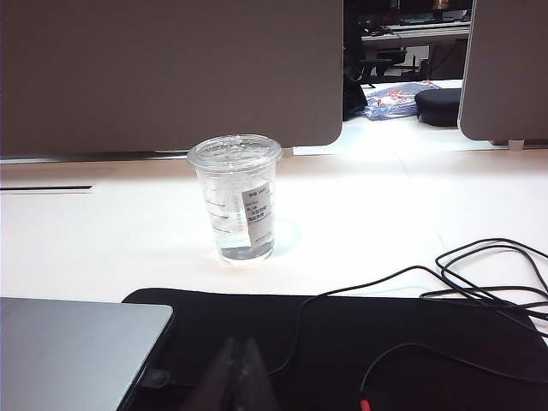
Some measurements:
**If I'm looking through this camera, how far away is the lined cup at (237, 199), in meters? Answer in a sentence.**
Relative to the camera, the lined cup at (237, 199) sits at a depth of 0.384 m.

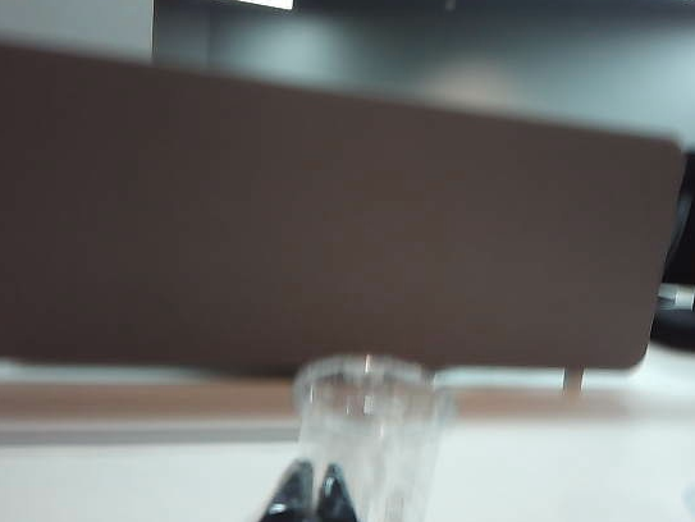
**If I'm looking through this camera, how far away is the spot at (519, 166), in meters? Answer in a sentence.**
Relative to the camera, the spot at (519, 166) sits at a depth of 0.702 m.

